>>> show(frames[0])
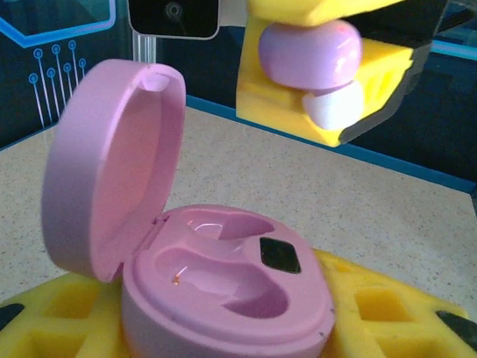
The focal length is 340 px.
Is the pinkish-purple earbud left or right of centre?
right

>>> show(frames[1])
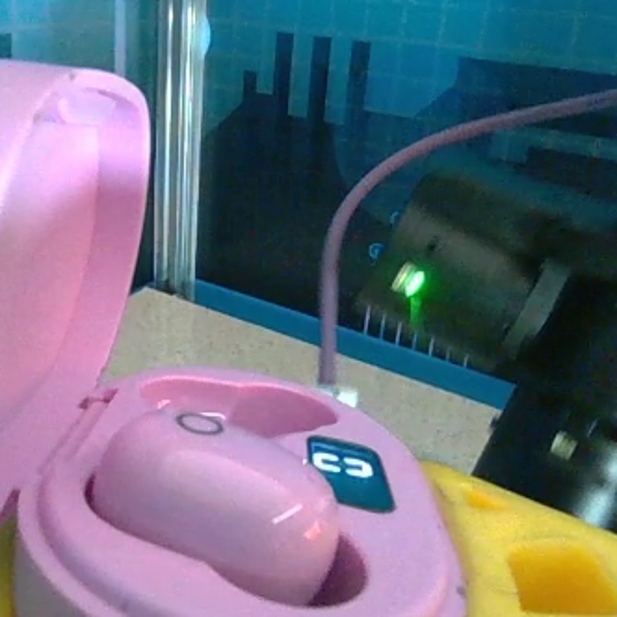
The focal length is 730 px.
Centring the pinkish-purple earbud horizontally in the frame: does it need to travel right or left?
right

